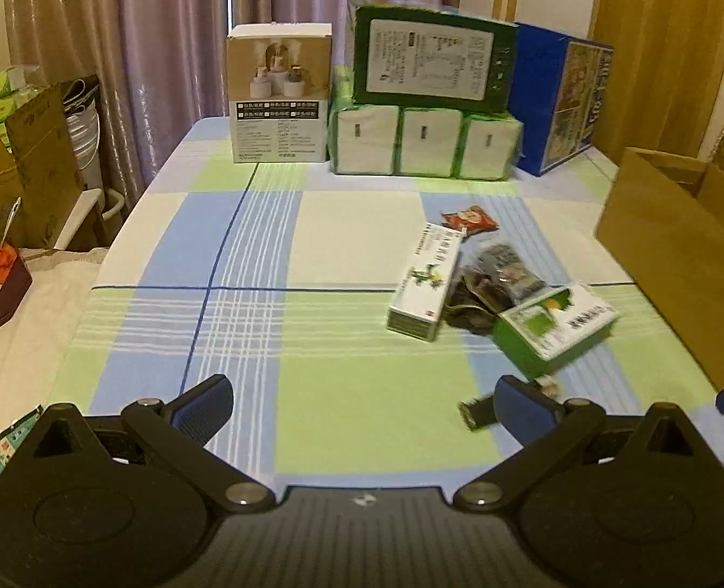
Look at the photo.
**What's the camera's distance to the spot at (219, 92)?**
50.7 in

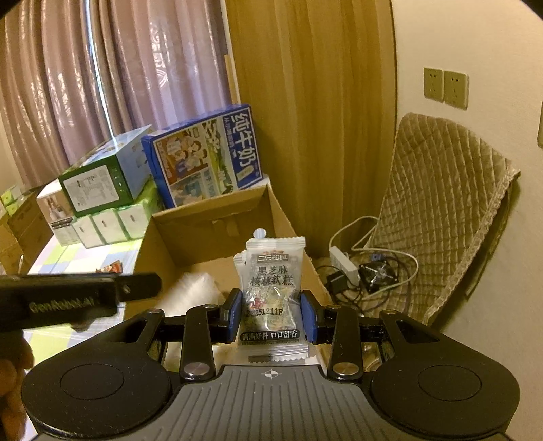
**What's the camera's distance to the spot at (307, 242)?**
37.5 in

